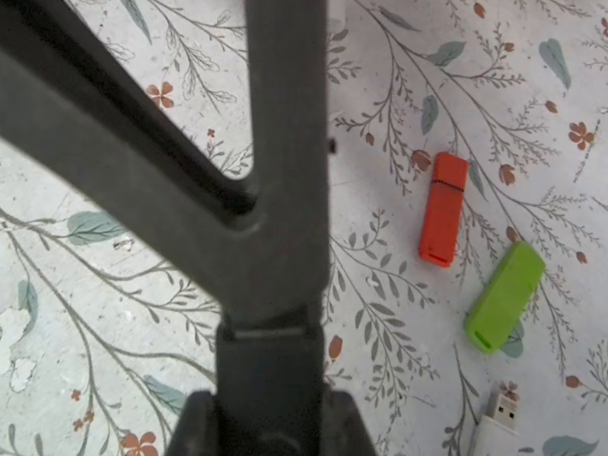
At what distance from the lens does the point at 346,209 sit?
0.268 meters

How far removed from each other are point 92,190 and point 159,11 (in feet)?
0.712

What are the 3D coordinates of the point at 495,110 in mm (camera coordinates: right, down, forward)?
(113, -67, 303)

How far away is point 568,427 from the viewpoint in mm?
289

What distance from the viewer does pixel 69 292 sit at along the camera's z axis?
0.224 m

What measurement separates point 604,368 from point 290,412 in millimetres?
264

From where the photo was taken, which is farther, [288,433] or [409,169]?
[409,169]

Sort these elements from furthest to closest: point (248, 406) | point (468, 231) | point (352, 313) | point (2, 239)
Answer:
1. point (468, 231)
2. point (352, 313)
3. point (2, 239)
4. point (248, 406)

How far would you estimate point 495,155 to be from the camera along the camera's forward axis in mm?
299

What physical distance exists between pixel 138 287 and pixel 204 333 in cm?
3.5

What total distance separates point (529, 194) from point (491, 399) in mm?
105

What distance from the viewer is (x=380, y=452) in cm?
25.8

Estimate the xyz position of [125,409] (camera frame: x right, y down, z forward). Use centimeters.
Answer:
(-7.6, 7.0, 22.7)

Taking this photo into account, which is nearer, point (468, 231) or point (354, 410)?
point (354, 410)

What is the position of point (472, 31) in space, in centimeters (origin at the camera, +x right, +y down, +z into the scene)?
(10.3, -11.3, 30.6)

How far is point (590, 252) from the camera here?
12.15 inches

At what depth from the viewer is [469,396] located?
27.5cm

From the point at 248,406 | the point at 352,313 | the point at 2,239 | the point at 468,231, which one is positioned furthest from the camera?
the point at 468,231

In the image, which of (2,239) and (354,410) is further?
(2,239)

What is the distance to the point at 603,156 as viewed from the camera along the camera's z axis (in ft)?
1.057

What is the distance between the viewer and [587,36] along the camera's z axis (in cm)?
33.3

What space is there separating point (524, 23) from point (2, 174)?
309mm

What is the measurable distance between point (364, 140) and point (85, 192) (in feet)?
0.735
